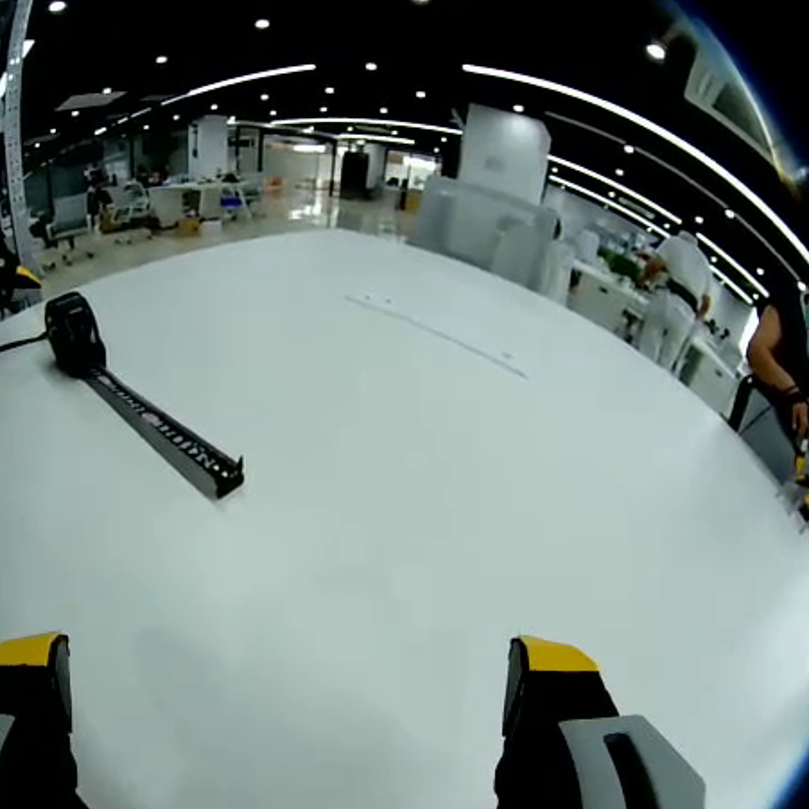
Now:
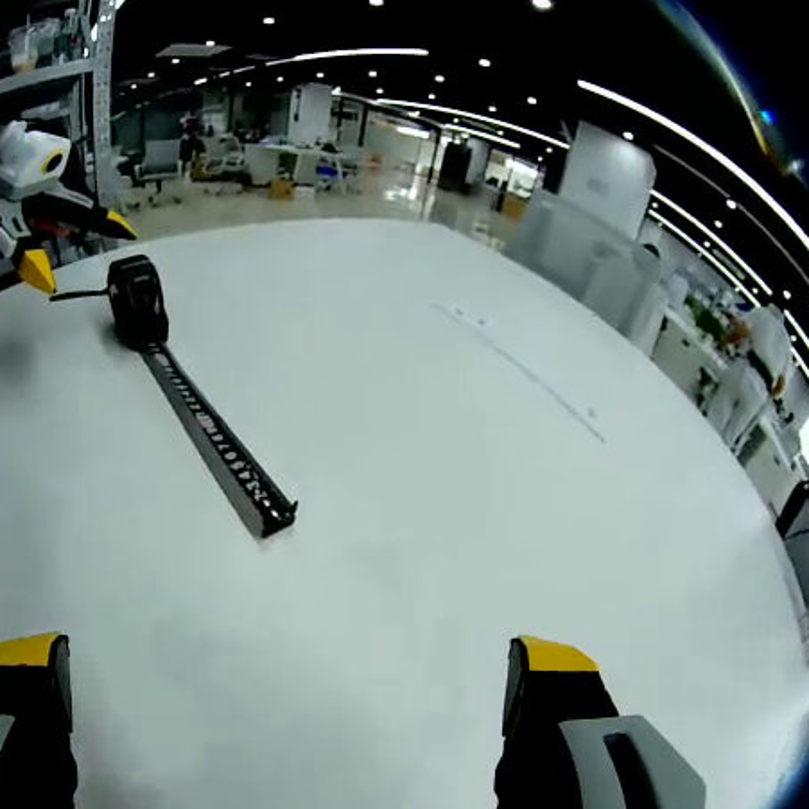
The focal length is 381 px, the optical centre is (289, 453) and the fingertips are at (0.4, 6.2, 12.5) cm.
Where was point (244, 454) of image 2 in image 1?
[190, 435]
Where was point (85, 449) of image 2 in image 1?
[47, 462]
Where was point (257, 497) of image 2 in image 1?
[207, 465]
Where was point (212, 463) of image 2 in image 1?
[164, 450]
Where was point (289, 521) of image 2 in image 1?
[239, 479]
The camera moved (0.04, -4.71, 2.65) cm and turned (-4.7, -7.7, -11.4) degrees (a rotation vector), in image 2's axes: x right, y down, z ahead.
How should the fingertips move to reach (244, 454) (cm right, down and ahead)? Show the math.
Match in image 1: (190, 435)
Lens distortion: small
With the camera's turn undone = (190, 435) rotated by (4.7, 7.7, 11.4) degrees = (251, 391)
Shift in y = 391 - 454 = -63 px
Pixels from centre = 391 - 453 = -62 px
Depth = (focal length · move down - pixels from centre · move ahead) / shift = (381 · (-4.71) - (-62) · 2.65) / (-63) = (-1794.51 - (-164.3)) / (-63) = -1630.21 / (-63) = 25.9 cm
Right of the camera = (x - centre x) · depth / focal length = (244 - 289) · 25.9 / 381 = -3.1 cm
Down from the camera = (y - centre y) · depth / focal length = (454 - 453) · 25.9 / 381 = 0.1 cm
Offset = (right, down, depth) - fingertips = (-3.1, 0.1, 25.9) - (0.4, 6.2, 12.5) = (-3.5, -6.1, 13.4) cm
Between the fingers? no
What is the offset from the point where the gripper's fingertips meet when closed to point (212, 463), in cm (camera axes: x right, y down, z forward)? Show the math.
Match in image 1: (164, 450)
Lens distortion: small
With the camera's turn undone = (164, 450) rotated by (4.7, 7.7, 11.4) degrees = (224, 400)
Shift in y = 400 - 463 = -63 px
Pixels from centre = 400 - 453 = -53 px
Depth = (focal length · move down - pixels from centre · move ahead) / shift = (381 · (-4.71) - (-53) · 2.65) / (-63) = (-1794.51 - (-140.45)) / (-63) = -1654.06 / (-63) = 26.3 cm
Right of the camera = (x - centre x) · depth / focal length = (212 - 289) · 26.3 / 381 = -5.3 cm
Down from the camera = (y - centre y) · depth / focal length = (463 - 453) · 26.3 / 381 = 0.7 cm
Offset = (right, down, depth) - fingertips = (-5.3, 0.7, 26.3) - (0.4, 6.2, 12.5) = (-5.7, -5.5, 13.8) cm
Between the fingers? no
